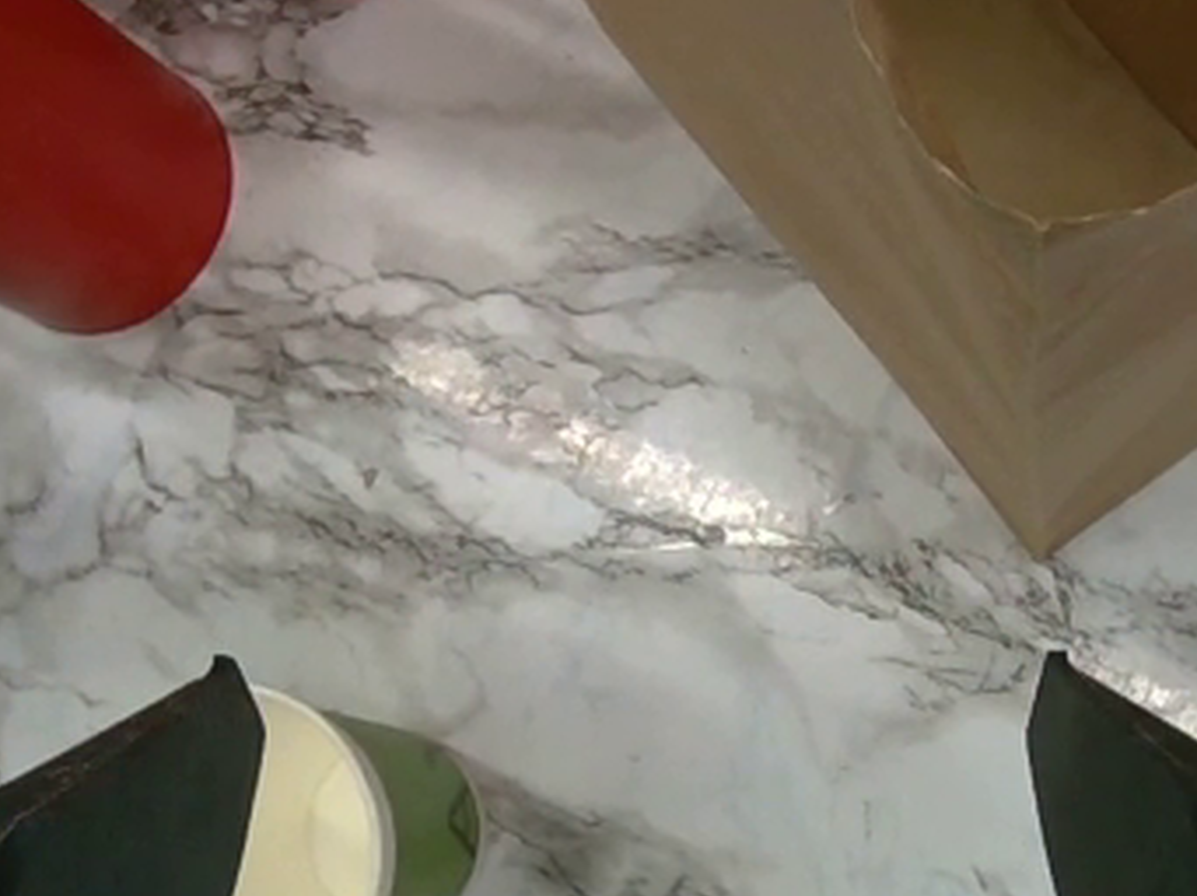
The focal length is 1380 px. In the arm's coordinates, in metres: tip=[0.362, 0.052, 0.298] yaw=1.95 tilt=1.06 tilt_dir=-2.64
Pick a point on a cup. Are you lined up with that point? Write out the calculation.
Cup: pixel (411, 827)
Going straight down, the gripper lands at: (873, 753)
Gap right in the image ≈ -0.116 m
Gap up in the image ≈ -0.019 m
Image right, in the arm's axes = (cos(yaw), sin(yaw)) = (cos(1.95), sin(1.95)) = (-0.370, 0.929)
Image up, in the arm's axes = (-sin(yaw), cos(yaw)) = (-0.929, -0.370)
Move = gap right × image right + gap up × image up = -0.116 × (-0.370, 0.929) + (-0.019) × (-0.929, -0.370) = (0.061, -0.101) m
Target = tip + move = (0.362, 0.052) + (0.061, -0.101) = (0.423, -0.049) m
Length of the move = √(0.061² + (-0.101)²) = 0.118 m
Lined up (within 0.02 m)? 0.118 ≥ 0.02, so no
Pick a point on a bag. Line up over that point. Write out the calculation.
Bag: pixel (1111, 15)
Going straight down, the gripper lands at: (873, 753)
Gap right in the image ≈ 0.082 m
Gap up in the image ≈ 0.219 m
Image right, in the arm's axes = (cos(yaw), sin(yaw)) = (cos(1.95), sin(1.95)) = (-0.370, 0.929)
Image up, in the arm's axes = (-sin(yaw), cos(yaw)) = (-0.929, -0.370)
Move = gap right × image right + gap up × image up = 0.082 × (-0.370, 0.929) + 0.219 × (-0.929, -0.370) = (-0.234, -0.005) m
Target = tip + move = (0.362, 0.052) + (-0.234, -0.005) = (0.128, 0.047) m
Length of the move = √((-0.234)² + (-0.005)²) = 0.234 m
Already lined up (within 0.02 m)? 0.234 ≥ 0.02, so no
